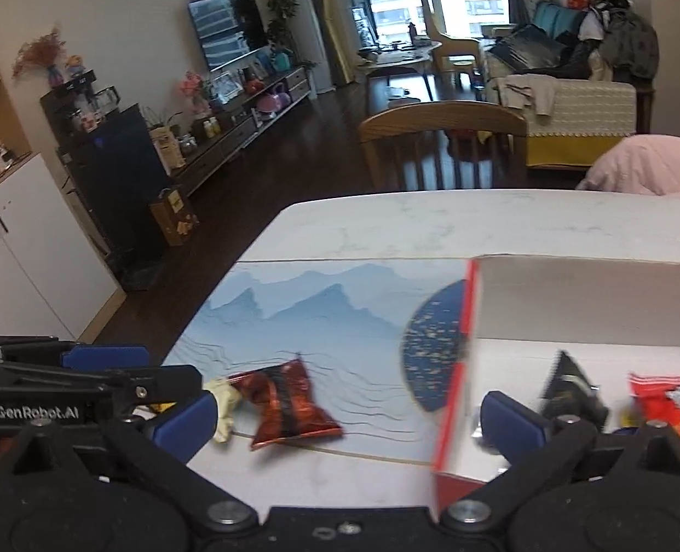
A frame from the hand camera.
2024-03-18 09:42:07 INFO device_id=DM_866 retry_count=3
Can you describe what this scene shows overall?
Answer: A gripper with blue pads is held over a white table in a home, with small shiny packets and an open box on the tabletop. Behind the table are a wooden chair, a dark floor, a long low cabinet with a TV above it, and a sofa piled with clothes and bags. Bright windows are visible at the far end of the room.
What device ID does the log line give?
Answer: The log line gives the device ID as DM_866.
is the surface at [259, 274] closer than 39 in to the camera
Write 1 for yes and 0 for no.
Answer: 1
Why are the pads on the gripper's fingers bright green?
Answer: They aren't green; the pads on the gripper's fingers are blue.
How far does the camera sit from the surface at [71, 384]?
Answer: 5.2 in
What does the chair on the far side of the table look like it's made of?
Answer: It looks like it is made of wood.
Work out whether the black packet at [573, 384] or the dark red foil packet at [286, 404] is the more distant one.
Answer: the dark red foil packet
